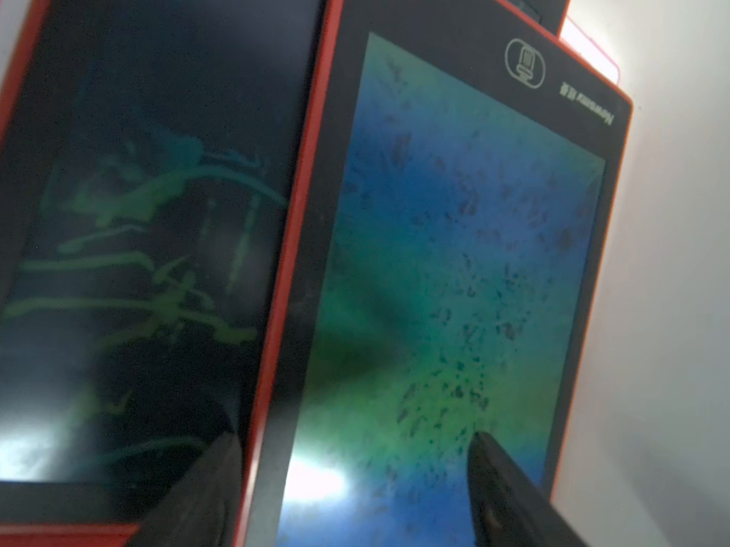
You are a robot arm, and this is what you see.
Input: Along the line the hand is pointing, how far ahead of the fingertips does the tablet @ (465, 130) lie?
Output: 5.4 cm
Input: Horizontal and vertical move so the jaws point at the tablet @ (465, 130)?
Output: 3.8 cm right, then 7.0 cm up
